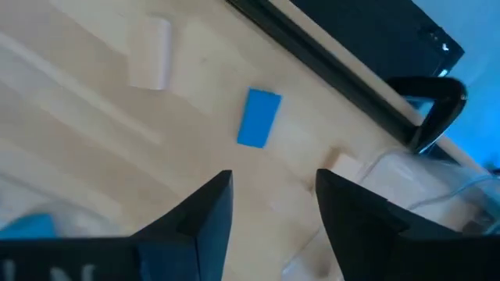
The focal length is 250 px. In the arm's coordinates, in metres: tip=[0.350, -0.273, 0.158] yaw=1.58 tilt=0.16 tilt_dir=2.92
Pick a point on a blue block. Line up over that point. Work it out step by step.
Blue block: pixel (258, 117)
Going straight down, the gripper lands at: (253, 126)
Error right in the picture ≈ 0.005 m
Error up in the picture ≈ 0.010 m
Picture right, in the arm's axes = (cos(yaw), sin(yaw)) = (cos(1.58), sin(1.58)) = (-0.009, 1.000)
Picture up, in the arm's axes = (-sin(yaw), cos(yaw)) = (-1.000, -0.009)
Move = error right × picture right + error up × picture up = 0.005 × (-0.009, 1.000) + 0.010 × (-1.000, -0.009) = (-0.010, 0.005) m
Target = tip + move = (0.350, -0.273) + (-0.010, 0.005) = (0.340, -0.268) m
Length of the move = √((-0.010)² + 0.005²) = 0.011 m
Already lined up (within 0.02 m)? 0.011 < 0.02, so yes
